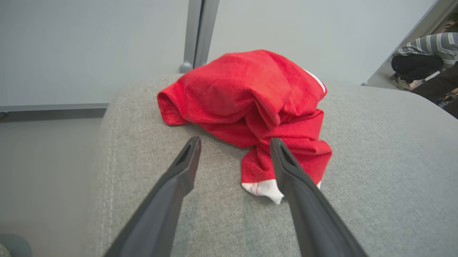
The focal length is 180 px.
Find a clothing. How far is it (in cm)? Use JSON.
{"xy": [248, 95], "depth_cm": 13.4}
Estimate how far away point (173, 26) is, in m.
0.465
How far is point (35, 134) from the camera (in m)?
0.503
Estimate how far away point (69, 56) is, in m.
0.428
